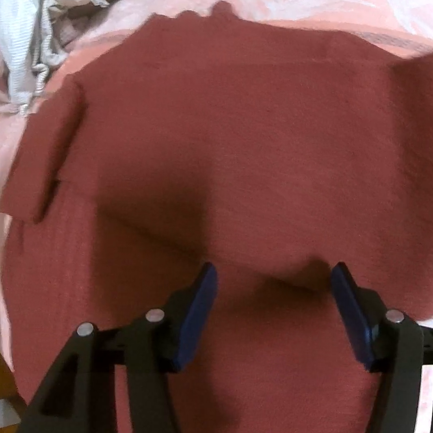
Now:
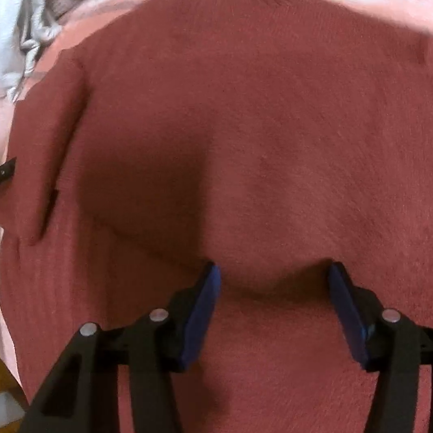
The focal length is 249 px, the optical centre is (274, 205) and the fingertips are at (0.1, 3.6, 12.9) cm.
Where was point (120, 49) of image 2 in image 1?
[111, 73]
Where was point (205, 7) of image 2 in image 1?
[173, 38]
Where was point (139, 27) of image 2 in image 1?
[125, 56]
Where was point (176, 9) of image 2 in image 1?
[153, 41]
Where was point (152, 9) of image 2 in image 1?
[136, 41]
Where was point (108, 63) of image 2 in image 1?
[101, 85]
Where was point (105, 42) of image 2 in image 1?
[100, 67]
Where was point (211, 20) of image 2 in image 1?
[175, 48]
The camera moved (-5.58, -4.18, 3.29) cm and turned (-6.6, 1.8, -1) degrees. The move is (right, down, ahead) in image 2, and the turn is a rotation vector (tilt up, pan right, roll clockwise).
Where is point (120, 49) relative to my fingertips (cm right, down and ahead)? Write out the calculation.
In image 1: (111, 73)
Lens distortion: too large to triangulate
Depth ≈ 15.1 cm
Right of the camera ≈ -13.1 cm
Down from the camera ≈ -13.4 cm
Offset = (right, down, depth) − fingertips = (-13.1, -13.4, 15.1) − (0.1, 3.6, 12.9) = (-13.2, -17.0, 2.2) cm
Between the fingers? no
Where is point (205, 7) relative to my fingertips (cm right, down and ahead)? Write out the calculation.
In image 1: (173, 38)
Lens distortion: too large to triangulate
Depth ≈ 14.4 cm
Right of the camera ≈ -5.4 cm
Down from the camera ≈ -15.5 cm
Offset = (right, down, depth) − fingertips = (-5.4, -15.5, 14.4) − (0.1, 3.6, 12.9) = (-5.5, -19.1, 1.5) cm
Between the fingers? no
